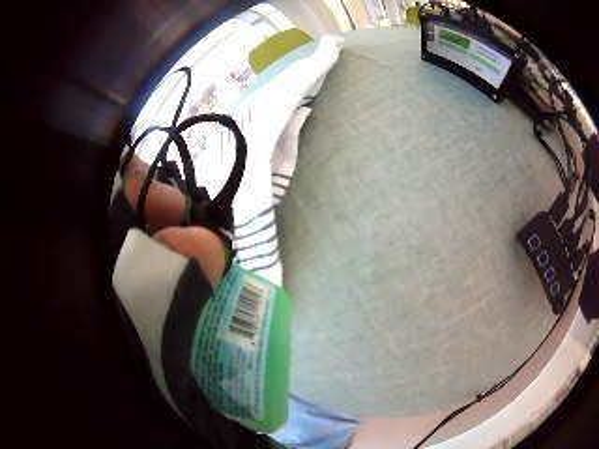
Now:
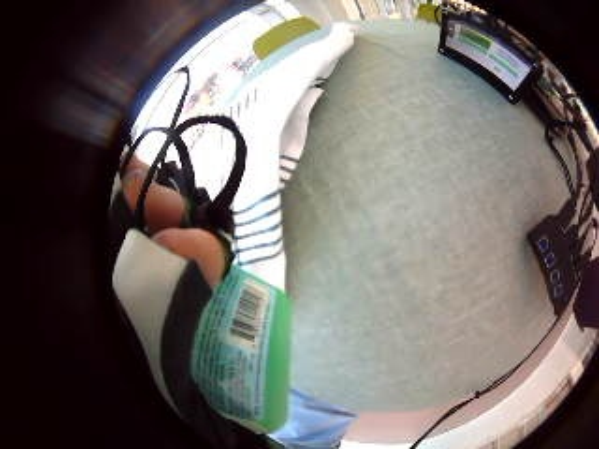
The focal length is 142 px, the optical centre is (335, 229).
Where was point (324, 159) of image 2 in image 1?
[314, 175]
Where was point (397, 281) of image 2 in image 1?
[385, 287]
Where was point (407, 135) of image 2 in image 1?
[389, 147]
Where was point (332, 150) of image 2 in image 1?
[320, 166]
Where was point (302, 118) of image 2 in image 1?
[292, 138]
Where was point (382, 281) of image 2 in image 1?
[371, 287]
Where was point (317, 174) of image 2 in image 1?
[308, 189]
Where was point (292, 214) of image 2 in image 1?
[287, 227]
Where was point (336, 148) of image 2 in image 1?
[324, 164]
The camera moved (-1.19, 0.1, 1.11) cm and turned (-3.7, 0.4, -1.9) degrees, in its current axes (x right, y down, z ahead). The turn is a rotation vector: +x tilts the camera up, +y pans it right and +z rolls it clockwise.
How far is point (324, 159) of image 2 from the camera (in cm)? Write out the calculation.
In image 1: (314, 175)
Lens distortion: small
With the camera's turn undone = (314, 175) rotated by (3.7, -0.4, 1.9) degrees = (314, 163)
Disparity in x = 314 - 324 = -10 px
Pixels from centre = 314 - 335 = -21 px
Depth = (focal length * move right - pixels from centre * move ahead) / disparity = (142 * (-1.19) - (-21) * 1.11) / (-10) = (-168.98 - (-23.31)) / (-10) = -145.67 / (-10) = 14.6 cm
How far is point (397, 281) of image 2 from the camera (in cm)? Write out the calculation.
In image 1: (385, 287)
Lens distortion: too large to triangulate
Depth by eye: about 12.3 cm
